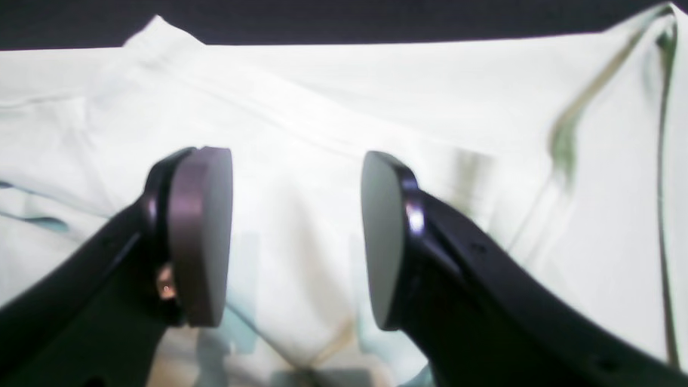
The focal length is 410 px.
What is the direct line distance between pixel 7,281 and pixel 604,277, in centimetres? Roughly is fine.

26 cm.

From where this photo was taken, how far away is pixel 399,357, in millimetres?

168 mm.

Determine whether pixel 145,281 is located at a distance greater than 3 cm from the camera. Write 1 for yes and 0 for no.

1

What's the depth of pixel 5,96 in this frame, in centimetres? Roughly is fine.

19 cm.

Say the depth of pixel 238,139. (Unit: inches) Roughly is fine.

7 in.

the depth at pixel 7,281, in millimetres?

172 mm.

